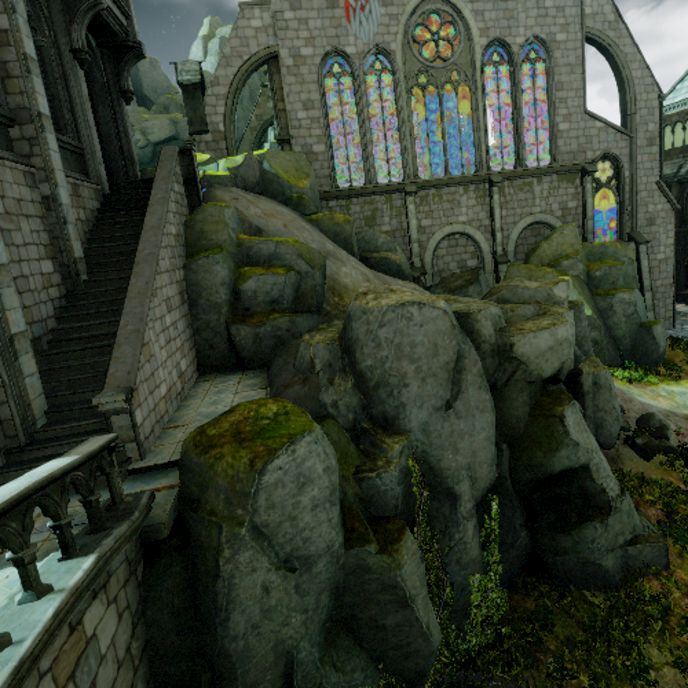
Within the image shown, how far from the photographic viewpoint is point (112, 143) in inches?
653

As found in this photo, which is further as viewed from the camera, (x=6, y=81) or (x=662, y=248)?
(x=662, y=248)

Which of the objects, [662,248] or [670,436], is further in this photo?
[662,248]

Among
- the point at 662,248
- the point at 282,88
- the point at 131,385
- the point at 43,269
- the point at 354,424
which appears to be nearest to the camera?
the point at 131,385

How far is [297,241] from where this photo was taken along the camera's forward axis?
15.3 m

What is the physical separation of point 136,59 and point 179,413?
1444cm

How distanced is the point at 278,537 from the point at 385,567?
2.12 meters

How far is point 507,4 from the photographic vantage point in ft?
71.6

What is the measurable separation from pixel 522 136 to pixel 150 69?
45.6 m

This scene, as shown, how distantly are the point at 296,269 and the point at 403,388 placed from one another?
6972 millimetres

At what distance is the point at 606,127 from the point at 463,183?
9367 mm

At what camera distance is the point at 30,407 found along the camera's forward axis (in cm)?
870

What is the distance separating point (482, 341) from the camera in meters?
10.6

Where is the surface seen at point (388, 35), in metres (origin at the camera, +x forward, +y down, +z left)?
(21.59, -16.02, -2.33)

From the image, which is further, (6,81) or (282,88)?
(282,88)

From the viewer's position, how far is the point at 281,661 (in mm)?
7157

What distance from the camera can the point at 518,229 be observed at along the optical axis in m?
24.4

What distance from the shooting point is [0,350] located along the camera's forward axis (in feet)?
27.2

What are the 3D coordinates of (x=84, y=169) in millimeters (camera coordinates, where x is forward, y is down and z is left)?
(13702, -5426, 8001)

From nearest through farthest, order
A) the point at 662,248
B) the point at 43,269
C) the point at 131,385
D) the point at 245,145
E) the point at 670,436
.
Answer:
the point at 131,385 < the point at 43,269 < the point at 670,436 < the point at 662,248 < the point at 245,145

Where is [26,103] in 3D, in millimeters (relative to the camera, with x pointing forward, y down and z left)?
(10187, -5577, 7312)

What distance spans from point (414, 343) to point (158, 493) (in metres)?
5.57

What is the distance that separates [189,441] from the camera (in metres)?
7.95
